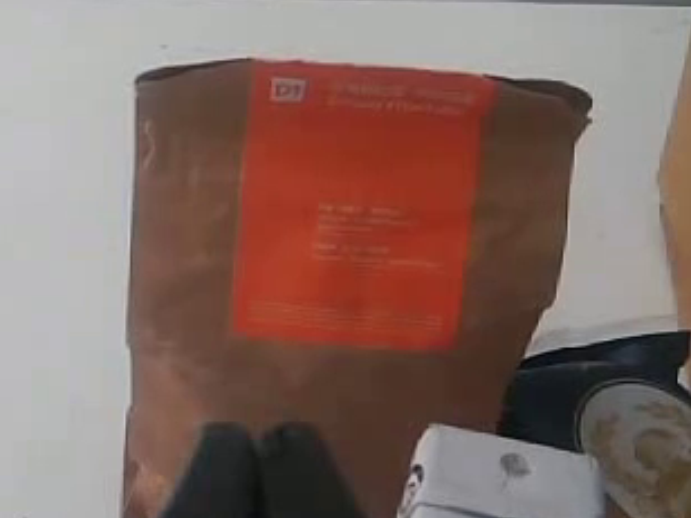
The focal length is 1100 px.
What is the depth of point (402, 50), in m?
0.689
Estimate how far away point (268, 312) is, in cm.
31.4
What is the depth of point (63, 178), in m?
0.552
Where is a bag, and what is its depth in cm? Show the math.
Position in the image: (348, 227)
Endpoints: (131, 297), (539, 314)
Size in pixels = √((539 − 131)² + (314 − 297)²) = 408 px
Physical size ≈ 11.8 cm
Distance from the camera = focal length × physical size / size in pixels = 1100 × 11.8 / 408 = 31.8 cm
